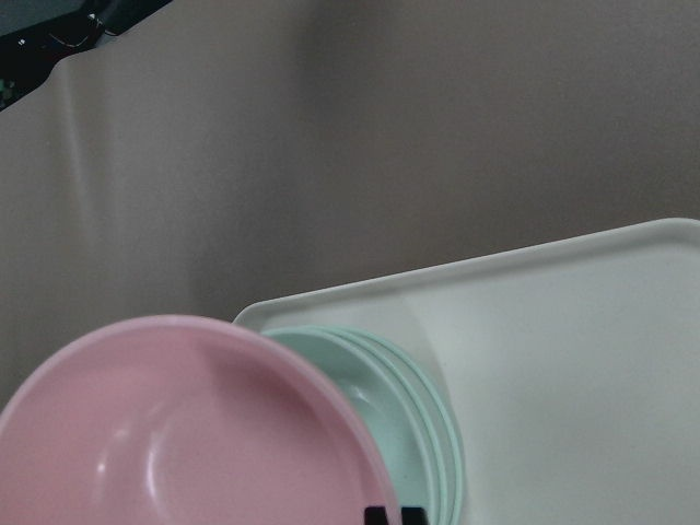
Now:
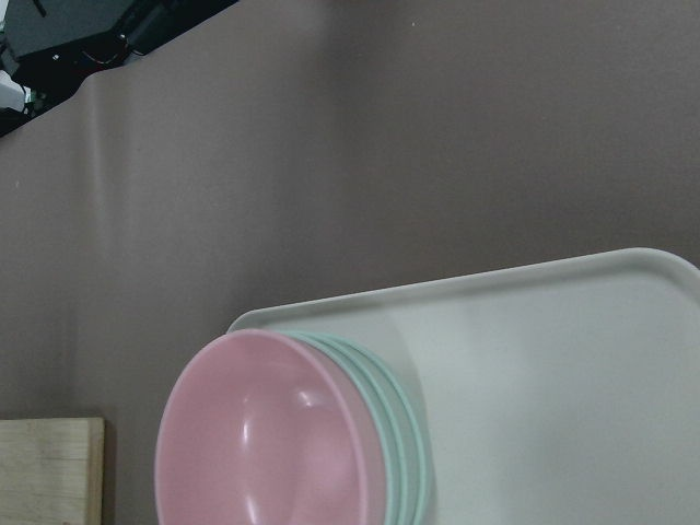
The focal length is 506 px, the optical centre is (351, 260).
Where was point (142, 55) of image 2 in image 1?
[115, 35]
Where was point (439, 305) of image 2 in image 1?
[457, 288]
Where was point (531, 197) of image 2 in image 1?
[551, 169]
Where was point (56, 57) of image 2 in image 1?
[22, 42]
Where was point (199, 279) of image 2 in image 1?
[196, 272]
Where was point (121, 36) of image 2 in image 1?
[91, 16]
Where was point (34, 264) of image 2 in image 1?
[16, 264]
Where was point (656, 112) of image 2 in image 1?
[683, 71]
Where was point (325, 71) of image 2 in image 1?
[318, 43]
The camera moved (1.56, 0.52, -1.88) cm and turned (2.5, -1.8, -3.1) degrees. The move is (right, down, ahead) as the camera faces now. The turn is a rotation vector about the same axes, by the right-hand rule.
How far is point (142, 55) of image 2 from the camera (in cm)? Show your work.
Same point in image 1: (115, 35)
Lens distortion: small
Without the rotation = (115, 35) rotated by (-2.5, 1.8, 3.1) degrees = (150, 52)
Parallax in x = 150 − 142 = 8 px, too small to triangulate
Depth by eye ≈ 50.8 cm
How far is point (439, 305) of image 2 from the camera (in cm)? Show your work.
Same point in image 1: (457, 288)
Lens distortion: small
Without the rotation = (457, 288) rotated by (-2.5, 1.8, 3.1) degrees = (472, 317)
Parallax in x = 472 − 439 = 33 px
Pixels from centre = 472 − 351 = 121 px
Depth = (focal length × move right − pixels from centre × move ahead) / parallax = (506 × 1.56 − 121 × (-1.88)) / 33 = (789.36 − (-227.48)) / 33 = 1016.84 / 33 = 30.8 cm
